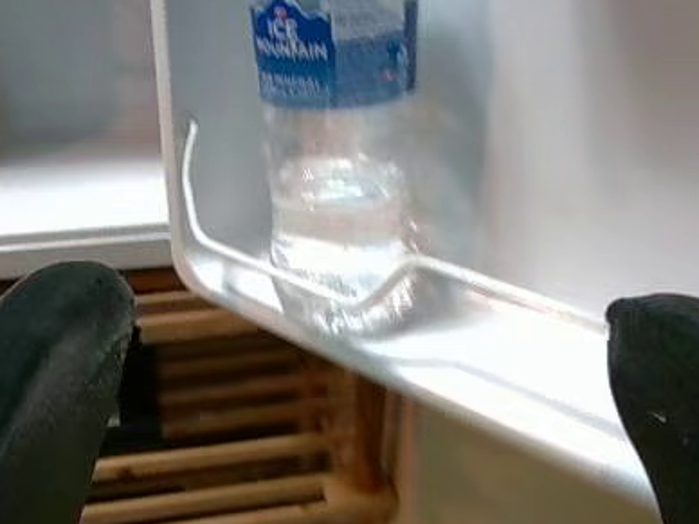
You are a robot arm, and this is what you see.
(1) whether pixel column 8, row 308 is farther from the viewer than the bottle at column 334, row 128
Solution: No
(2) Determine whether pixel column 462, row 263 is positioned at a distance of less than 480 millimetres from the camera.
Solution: Yes
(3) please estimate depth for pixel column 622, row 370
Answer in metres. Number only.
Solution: 0.100
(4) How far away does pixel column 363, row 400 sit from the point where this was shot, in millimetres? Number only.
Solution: 566
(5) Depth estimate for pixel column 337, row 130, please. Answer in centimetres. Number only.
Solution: 25.8
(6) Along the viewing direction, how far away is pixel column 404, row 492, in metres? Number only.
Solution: 0.584
